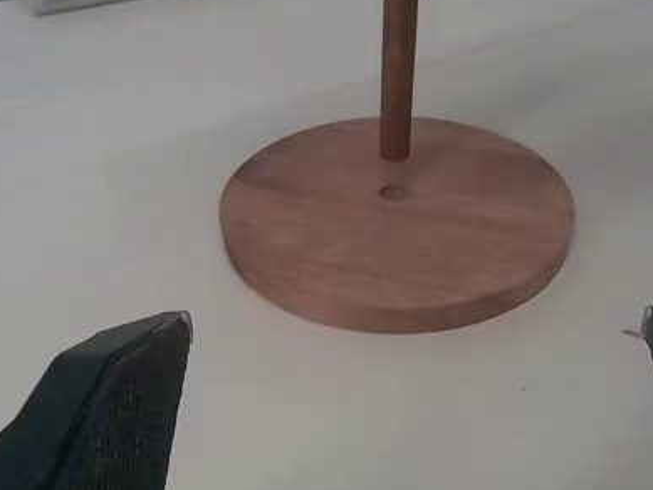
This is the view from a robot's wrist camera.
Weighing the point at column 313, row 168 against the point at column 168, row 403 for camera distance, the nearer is the point at column 168, row 403.
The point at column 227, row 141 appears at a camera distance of 0.319 m.
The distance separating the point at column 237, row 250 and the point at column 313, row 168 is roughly 0.059 m.
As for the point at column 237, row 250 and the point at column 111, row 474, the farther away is the point at column 237, row 250.
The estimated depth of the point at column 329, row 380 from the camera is 0.194 m.
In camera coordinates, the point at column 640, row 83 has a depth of 0.360 m.
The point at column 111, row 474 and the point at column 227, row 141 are 0.259 m apart.
